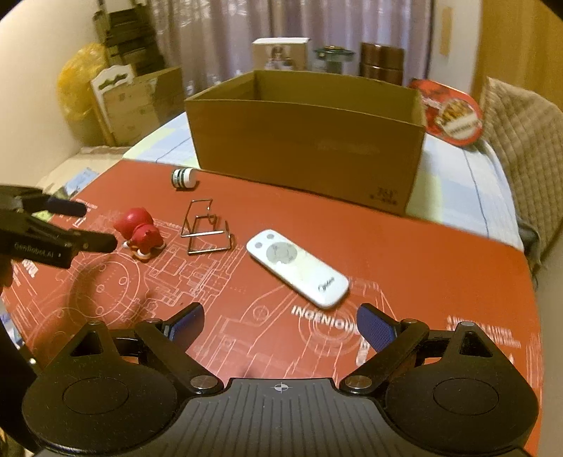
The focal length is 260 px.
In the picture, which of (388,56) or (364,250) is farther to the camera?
(388,56)

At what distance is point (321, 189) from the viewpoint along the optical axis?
351mm

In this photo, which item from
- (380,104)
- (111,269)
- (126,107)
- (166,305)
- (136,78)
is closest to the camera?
(166,305)

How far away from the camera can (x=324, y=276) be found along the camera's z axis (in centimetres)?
24.9

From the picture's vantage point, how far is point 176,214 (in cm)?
34.7

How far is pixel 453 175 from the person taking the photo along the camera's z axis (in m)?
0.39

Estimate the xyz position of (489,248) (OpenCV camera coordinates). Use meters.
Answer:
(0.284, 0.007, 0.275)

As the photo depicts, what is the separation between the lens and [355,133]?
0.883 ft

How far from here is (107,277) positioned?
10.72 inches

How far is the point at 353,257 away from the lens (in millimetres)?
283

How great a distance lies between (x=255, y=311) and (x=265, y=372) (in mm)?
60

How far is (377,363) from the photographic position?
6.5 cm

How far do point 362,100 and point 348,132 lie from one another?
0.21 metres

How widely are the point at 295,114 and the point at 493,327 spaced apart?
0.33m

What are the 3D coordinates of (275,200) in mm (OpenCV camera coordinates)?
(-7, -58, 357)

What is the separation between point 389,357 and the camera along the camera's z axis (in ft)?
0.22

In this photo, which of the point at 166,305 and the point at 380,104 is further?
the point at 380,104

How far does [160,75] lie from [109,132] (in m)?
0.50

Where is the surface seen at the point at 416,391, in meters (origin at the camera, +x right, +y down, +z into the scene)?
(0.032, 0.035, 0.049)

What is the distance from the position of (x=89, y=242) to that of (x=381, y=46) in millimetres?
625

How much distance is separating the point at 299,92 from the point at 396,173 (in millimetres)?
290

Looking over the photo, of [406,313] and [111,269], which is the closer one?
[406,313]

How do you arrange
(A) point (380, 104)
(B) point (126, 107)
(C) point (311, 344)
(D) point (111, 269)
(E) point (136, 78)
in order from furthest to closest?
1. (E) point (136, 78)
2. (B) point (126, 107)
3. (A) point (380, 104)
4. (D) point (111, 269)
5. (C) point (311, 344)
